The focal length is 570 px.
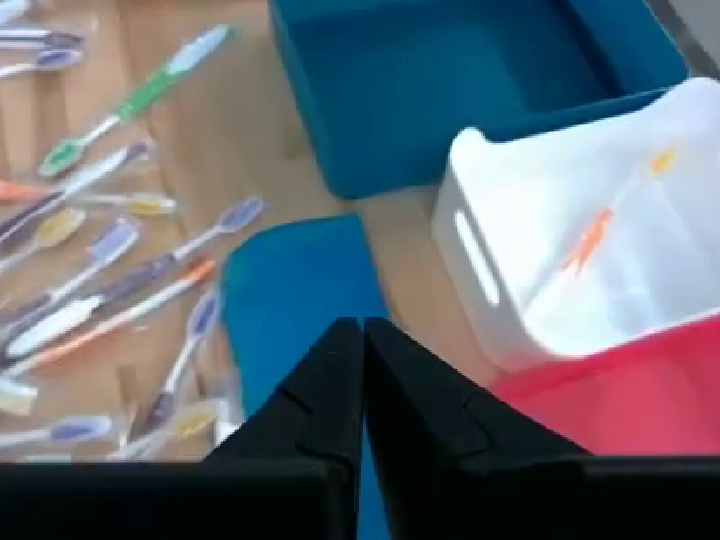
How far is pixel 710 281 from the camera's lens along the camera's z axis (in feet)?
1.295

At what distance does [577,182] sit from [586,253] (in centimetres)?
5.6

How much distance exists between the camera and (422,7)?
465 millimetres

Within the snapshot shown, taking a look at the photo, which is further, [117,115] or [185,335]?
[117,115]

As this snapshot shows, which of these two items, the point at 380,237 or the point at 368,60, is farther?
the point at 368,60

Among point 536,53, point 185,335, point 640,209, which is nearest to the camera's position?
point 185,335

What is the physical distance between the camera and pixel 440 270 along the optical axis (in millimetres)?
378

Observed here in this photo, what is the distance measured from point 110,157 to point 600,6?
382 mm

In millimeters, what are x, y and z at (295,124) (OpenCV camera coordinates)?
(-47, -106, 408)

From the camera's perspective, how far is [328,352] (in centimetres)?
8.9

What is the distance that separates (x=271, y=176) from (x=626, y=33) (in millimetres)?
282

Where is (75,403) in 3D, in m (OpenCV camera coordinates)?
(-0.163, 0.076, 0.315)

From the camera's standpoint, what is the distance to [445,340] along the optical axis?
36.2 centimetres

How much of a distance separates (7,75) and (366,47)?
26.9 cm

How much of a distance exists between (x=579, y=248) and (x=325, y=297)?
0.564 ft

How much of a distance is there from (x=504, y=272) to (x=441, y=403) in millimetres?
228

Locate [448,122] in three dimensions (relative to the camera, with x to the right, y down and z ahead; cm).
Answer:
(6.5, -10.9, 42.3)

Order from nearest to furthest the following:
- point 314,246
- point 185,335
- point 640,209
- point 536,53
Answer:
1. point 185,335
2. point 314,246
3. point 640,209
4. point 536,53

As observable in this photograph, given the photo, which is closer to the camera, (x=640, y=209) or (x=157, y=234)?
(x=157, y=234)

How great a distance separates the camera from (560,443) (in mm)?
65

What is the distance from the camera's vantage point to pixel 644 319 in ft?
1.246

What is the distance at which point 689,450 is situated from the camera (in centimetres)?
35.6

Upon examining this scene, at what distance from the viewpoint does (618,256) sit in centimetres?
39.3
